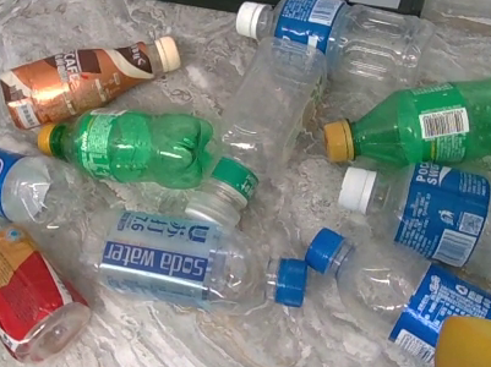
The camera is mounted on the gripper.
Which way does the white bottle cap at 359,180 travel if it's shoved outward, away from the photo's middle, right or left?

right

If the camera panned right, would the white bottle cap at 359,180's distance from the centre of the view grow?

no

